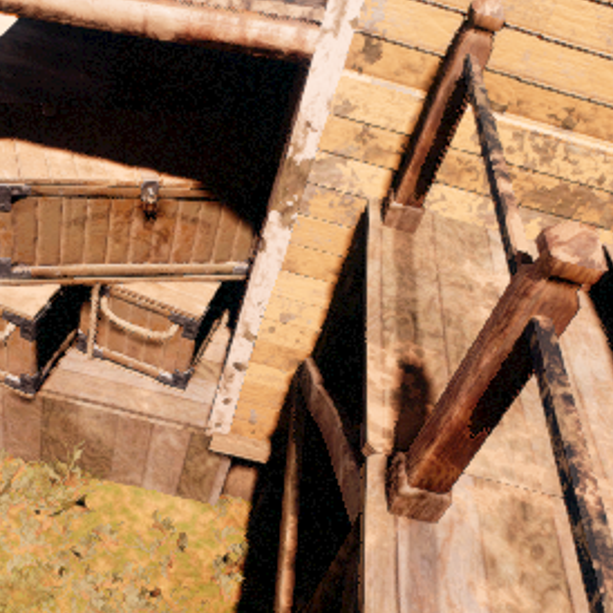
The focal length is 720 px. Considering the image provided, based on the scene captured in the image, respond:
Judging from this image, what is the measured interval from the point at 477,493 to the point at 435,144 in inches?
72.2

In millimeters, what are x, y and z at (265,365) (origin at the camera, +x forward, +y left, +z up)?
(5175, 314, -450)

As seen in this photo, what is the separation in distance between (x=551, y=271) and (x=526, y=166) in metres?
2.42

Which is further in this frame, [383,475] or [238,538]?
[238,538]

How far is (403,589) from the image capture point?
2299mm

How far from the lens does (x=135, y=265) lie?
538cm

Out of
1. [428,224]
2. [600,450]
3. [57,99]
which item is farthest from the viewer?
[57,99]

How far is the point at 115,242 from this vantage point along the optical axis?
17.0ft

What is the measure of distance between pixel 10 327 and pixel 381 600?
148 inches

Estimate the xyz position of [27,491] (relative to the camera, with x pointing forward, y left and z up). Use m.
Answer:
(5.79, 2.37, -1.58)

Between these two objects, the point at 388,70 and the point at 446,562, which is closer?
the point at 446,562

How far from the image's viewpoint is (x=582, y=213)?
14.1 feet

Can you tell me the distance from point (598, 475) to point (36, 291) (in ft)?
12.7

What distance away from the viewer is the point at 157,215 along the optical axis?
17.0 ft

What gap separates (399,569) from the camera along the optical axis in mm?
2355

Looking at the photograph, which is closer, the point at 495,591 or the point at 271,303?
the point at 495,591

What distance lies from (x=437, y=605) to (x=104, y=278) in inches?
150

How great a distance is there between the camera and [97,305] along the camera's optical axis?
5.52m

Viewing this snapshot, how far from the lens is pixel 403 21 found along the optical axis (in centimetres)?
372

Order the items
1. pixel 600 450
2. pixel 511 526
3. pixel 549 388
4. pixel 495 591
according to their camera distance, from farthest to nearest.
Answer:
pixel 600 450
pixel 511 526
pixel 495 591
pixel 549 388

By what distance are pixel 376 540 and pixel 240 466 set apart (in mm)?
3811

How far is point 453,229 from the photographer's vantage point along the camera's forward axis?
4.21 meters

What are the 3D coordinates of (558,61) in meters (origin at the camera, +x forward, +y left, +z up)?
(3.80, -1.23, 1.19)
